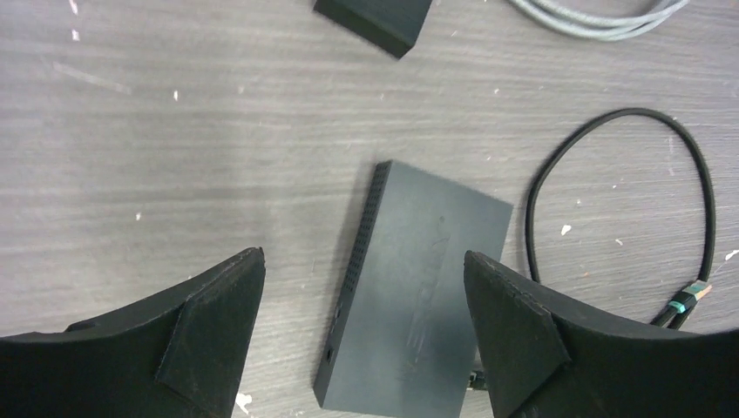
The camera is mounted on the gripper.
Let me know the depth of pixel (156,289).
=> 0.215 m
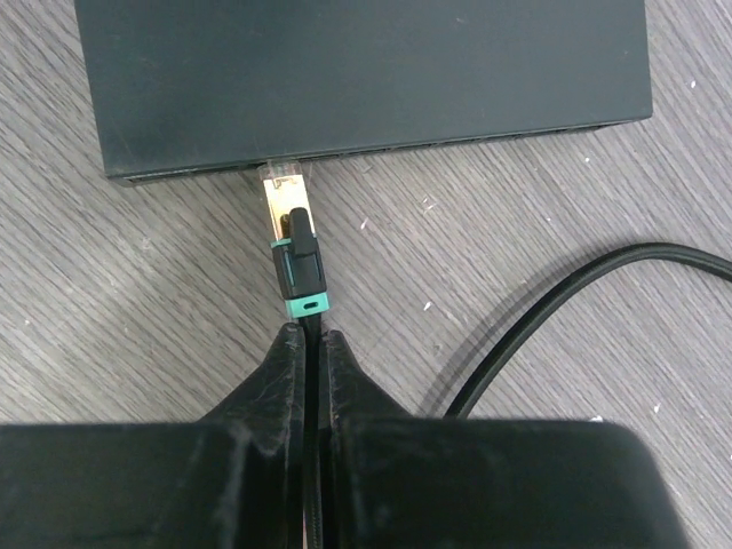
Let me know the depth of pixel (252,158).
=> 0.123 m
